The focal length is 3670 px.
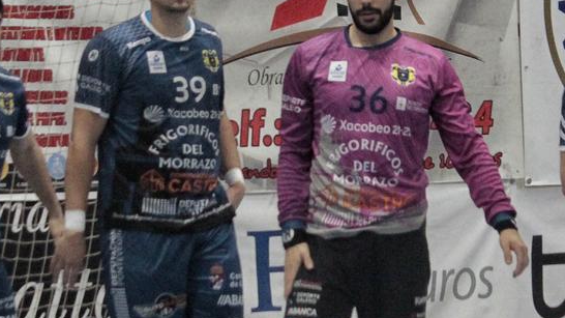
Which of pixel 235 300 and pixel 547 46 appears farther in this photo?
pixel 547 46

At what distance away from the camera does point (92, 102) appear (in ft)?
43.1

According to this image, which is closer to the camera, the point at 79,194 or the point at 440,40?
the point at 79,194

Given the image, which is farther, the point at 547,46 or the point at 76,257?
the point at 547,46

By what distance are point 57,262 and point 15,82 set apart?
927mm

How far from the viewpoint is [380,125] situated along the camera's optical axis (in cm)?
1212

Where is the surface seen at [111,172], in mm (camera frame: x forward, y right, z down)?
(13289, -620, 49)

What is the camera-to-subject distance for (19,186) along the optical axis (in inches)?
710

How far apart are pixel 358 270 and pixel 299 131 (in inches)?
22.7

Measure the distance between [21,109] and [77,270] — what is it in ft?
2.93

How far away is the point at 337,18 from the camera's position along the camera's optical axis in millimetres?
19166

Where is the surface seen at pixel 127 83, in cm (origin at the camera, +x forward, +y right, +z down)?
(1315, -55, -27)

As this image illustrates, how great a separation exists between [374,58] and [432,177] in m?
7.39

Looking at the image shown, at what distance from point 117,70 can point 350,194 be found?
4.31 ft

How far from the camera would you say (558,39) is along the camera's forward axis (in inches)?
787

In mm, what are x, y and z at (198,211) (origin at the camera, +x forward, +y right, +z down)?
(13323, -306, 191)

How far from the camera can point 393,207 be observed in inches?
478

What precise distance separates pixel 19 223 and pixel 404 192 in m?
6.12

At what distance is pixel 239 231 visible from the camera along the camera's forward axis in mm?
18839

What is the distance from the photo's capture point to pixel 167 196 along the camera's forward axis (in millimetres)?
13213

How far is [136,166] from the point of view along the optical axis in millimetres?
13213
